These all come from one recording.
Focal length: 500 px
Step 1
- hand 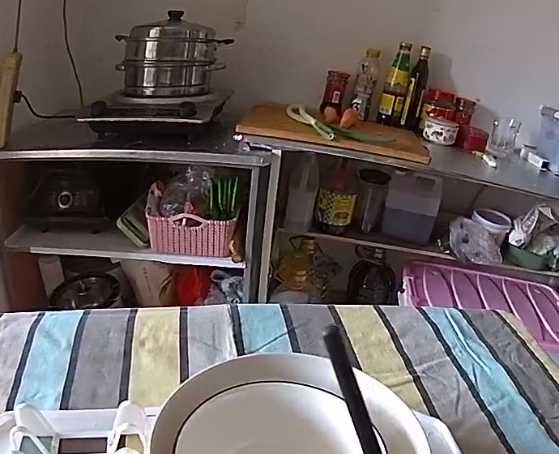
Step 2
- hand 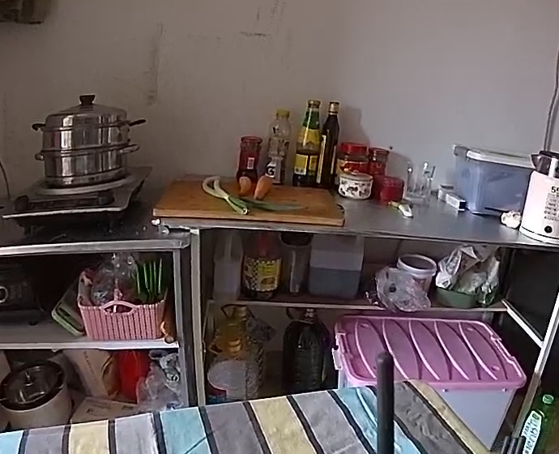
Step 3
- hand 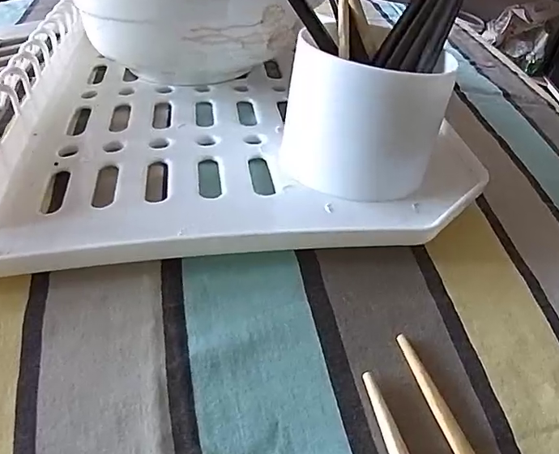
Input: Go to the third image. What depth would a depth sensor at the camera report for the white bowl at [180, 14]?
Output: 0.23 meters
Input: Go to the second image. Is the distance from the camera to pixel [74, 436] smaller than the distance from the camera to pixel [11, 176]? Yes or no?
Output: yes
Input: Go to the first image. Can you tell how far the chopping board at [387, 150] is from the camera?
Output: 1.09 meters
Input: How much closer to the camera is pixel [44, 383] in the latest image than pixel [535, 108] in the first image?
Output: 1.28 meters
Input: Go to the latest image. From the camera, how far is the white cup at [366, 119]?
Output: 0.19 meters
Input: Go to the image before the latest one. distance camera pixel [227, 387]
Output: 1.44 meters
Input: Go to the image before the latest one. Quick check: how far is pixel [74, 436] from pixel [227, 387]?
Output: 1.02 meters
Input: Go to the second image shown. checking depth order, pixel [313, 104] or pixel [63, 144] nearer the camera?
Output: pixel [63, 144]
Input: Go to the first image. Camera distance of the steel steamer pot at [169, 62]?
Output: 1.18 meters
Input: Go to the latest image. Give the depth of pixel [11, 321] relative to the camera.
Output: 0.16 meters
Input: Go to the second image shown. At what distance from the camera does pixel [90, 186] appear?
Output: 1.17 meters
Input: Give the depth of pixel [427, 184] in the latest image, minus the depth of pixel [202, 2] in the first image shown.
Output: -1.19 meters
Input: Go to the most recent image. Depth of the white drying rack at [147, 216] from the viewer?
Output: 0.19 meters
